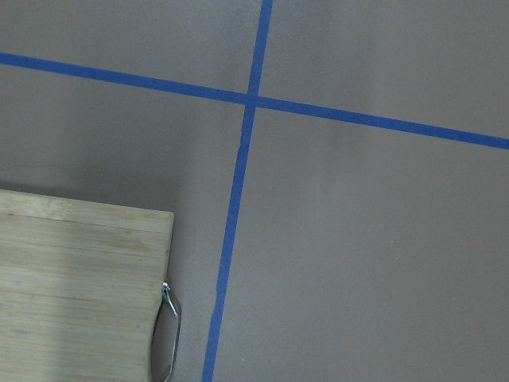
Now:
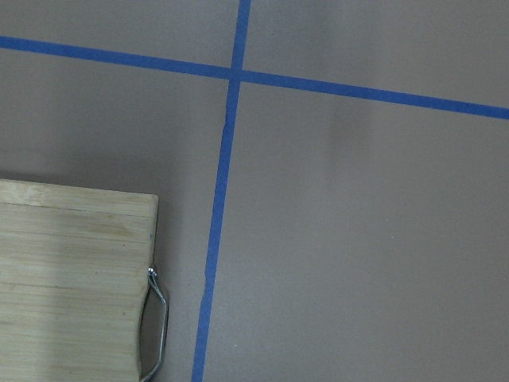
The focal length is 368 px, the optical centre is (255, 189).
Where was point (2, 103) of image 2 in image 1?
[29, 120]
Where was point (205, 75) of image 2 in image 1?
[222, 100]
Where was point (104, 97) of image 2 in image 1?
[126, 118]
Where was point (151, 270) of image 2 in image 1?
[165, 285]
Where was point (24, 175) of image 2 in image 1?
[46, 190]
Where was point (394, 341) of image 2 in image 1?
[396, 358]
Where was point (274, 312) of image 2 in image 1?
[282, 328]
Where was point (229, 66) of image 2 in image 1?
[245, 92]
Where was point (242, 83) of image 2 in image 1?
[257, 108]
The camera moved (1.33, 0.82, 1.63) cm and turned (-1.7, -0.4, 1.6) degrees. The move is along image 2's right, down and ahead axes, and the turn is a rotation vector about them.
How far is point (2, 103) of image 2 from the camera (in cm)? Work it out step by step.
In image 1: (29, 120)
Lens distortion: small
With the camera's turn undone = (29, 120) rotated by (1.7, 0.4, -1.6) degrees = (29, 115)
Disparity in x = 29 - 2 = 27 px
Pixels from centre = 29 - 255 = -226 px
Depth = (focal length × move right - pixels from centre × move ahead) / disparity = (368 × 1.33 - (-226) × 1.63) / 27 = (489.44 - (-368.38)) / 27 = 857.82 / 27 = 31.8 cm
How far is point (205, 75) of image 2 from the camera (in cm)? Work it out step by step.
In image 1: (222, 100)
Lens distortion: small
With the camera's turn undone = (222, 100) rotated by (1.7, 0.4, -1.6) degrees = (222, 89)
Disparity in x = 222 - 205 = 17 px
Pixels from centre = 222 - 255 = -33 px
Depth = (focal length × move right - pixels from centre × move ahead) / disparity = (368 × 1.33 - (-33) × 1.63) / 17 = (489.44 - (-53.79)) / 17 = 543.23 / 17 = 32.0 cm
